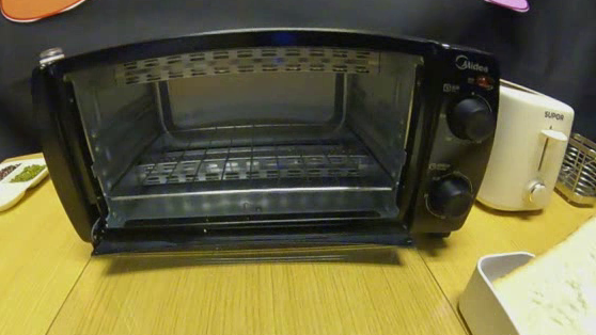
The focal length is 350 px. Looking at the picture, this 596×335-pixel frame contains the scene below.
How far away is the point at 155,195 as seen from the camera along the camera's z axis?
0.241 metres

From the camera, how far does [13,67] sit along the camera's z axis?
47.5cm

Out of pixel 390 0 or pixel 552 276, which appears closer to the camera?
pixel 552 276

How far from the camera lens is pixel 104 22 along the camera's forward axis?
498 millimetres

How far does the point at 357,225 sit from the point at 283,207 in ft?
0.199

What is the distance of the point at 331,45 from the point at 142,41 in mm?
116

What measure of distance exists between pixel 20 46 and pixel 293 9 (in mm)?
519

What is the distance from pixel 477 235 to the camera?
30.4cm

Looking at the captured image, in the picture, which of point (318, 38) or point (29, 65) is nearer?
point (318, 38)

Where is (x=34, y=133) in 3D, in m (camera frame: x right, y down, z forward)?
(-0.516, -0.115, 0.539)

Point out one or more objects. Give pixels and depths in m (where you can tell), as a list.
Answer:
- black electric oven [271, 140]: 0.415 m
- white toaster [528, 160]: 0.306 m
- wire utensil holder [583, 168]

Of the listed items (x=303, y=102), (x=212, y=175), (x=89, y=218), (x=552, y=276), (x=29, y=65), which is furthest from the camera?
(x=29, y=65)

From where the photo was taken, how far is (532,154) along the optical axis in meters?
0.302

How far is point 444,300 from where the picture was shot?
0.222 metres

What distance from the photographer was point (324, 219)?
0.852 feet

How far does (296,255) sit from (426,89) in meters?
0.177

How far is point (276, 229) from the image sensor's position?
0.850 ft

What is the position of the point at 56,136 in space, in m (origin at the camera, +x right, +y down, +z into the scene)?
(-0.168, -0.037, 0.199)
